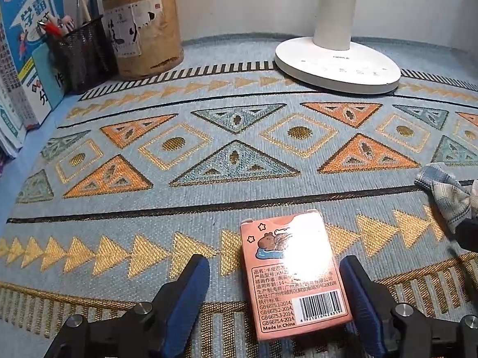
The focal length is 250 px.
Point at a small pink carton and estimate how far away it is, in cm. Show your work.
Location: (292, 271)
Opposite edges: (247, 281), (337, 266)
Size in the image = √((337 - 247)² + (281 - 266)²) = 91 px
True size ≈ 3.9 cm
Depth = focal length · true size / size in the image = 250 · 3.9 / 91 = 10.7 cm
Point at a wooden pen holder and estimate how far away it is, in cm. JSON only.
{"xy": [140, 20], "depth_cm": 20.8}
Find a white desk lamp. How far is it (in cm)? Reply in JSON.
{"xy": [328, 60], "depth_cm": 25.5}
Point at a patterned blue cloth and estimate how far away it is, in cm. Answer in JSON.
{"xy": [458, 202], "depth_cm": 13.4}
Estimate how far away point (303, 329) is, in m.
0.09
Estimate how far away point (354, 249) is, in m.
0.13
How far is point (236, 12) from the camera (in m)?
0.30
